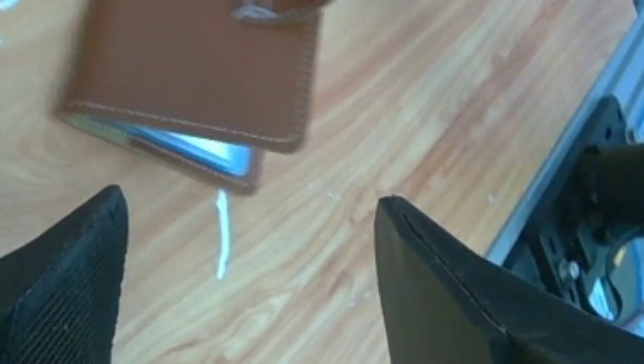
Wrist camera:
How far is the closed brown card holder at (203, 11) from me, looking through this camera, in centimeters? Tell me briefly.
It's about 22.4 centimetres away.
How much is the distance from the closed brown card holder at (203, 11) to pixel (139, 176), in centimeters? Tell me briefly.
My estimate is 5.8 centimetres.
Does pixel (545, 5) appear closer to the camera than pixel (470, 359) in this picture? Answer yes or no.
no
